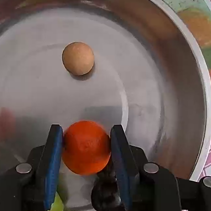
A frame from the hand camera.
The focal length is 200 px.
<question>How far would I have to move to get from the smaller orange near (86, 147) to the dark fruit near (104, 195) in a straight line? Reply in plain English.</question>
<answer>~48 mm</answer>
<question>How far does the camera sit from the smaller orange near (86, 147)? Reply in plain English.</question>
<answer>Around 122 mm.</answer>
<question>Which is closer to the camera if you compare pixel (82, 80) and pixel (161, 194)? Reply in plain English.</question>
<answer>pixel (161, 194)</answer>
